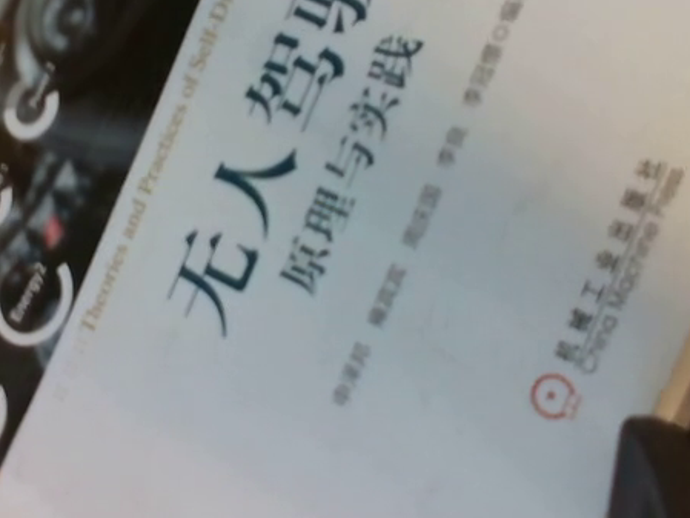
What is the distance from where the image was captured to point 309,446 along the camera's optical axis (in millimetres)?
150

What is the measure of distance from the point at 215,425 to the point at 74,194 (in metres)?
0.055

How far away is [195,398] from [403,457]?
0.039m

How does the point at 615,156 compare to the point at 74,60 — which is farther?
the point at 74,60

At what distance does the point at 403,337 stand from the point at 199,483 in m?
0.045

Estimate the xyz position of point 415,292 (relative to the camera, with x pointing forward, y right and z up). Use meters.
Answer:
(0.146, 0.011, -0.005)

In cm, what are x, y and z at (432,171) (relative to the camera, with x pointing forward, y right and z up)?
(14.6, 1.4, 1.4)

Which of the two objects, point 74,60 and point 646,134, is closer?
point 646,134

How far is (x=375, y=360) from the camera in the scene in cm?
14.7

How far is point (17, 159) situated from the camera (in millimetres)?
187

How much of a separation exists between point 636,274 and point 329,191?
0.163 ft

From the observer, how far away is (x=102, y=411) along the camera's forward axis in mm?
169

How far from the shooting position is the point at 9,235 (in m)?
0.186

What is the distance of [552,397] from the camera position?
137mm

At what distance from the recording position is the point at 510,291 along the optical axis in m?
0.140

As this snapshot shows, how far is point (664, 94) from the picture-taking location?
134 mm

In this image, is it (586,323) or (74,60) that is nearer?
(586,323)

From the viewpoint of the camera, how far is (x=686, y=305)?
0.131 meters

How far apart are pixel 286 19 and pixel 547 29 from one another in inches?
1.79

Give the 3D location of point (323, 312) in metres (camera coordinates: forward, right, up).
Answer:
(0.152, -0.004, -0.009)

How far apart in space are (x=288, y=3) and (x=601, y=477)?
0.092 metres
